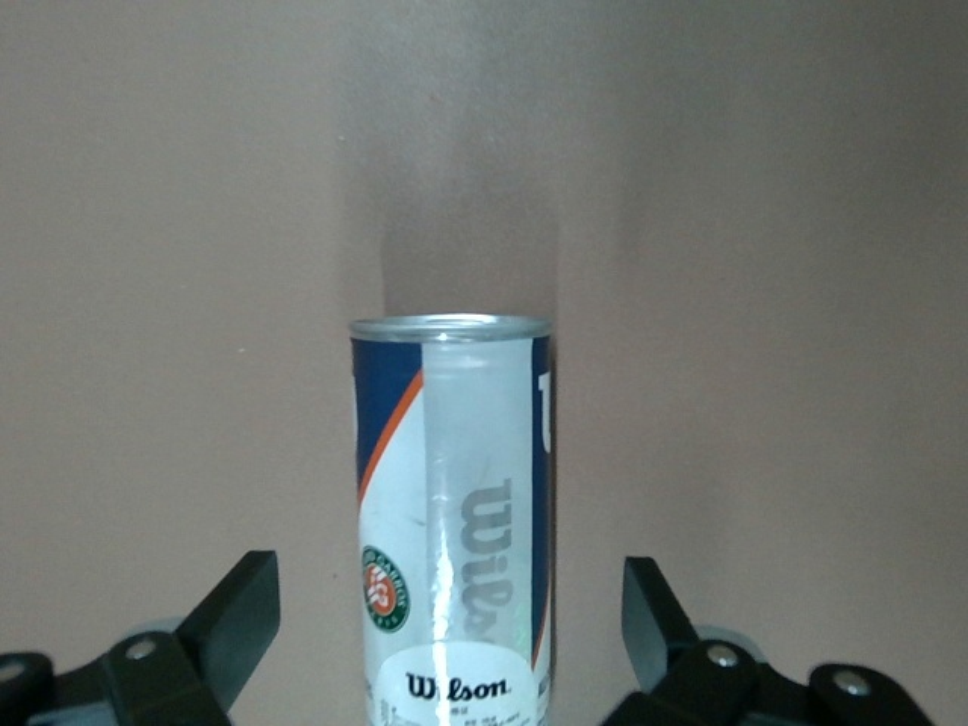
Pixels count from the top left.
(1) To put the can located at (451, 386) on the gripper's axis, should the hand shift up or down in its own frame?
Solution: Go up.
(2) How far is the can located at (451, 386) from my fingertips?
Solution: It's 6.1 cm.
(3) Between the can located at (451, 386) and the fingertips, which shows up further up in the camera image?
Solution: The can located at (451, 386) is further up in the camera image.
